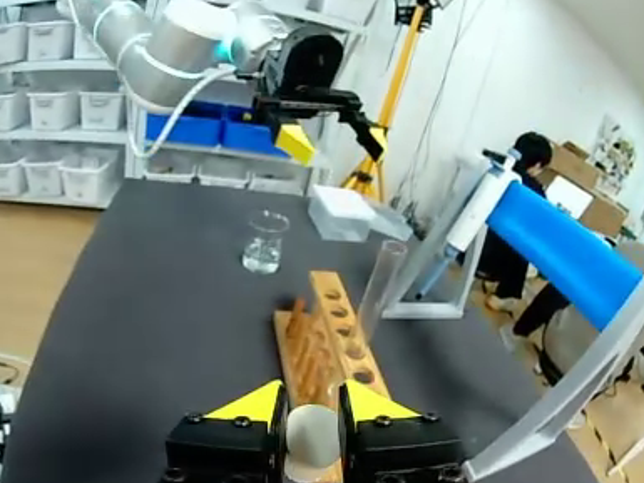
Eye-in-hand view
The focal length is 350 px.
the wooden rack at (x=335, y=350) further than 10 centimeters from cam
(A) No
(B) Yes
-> B
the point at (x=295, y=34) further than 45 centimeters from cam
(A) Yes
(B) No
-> B
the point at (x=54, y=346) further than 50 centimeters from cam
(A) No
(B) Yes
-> A
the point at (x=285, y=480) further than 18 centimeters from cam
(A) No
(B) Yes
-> B
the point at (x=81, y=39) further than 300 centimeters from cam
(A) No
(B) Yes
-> A
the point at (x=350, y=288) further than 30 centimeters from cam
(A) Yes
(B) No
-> A
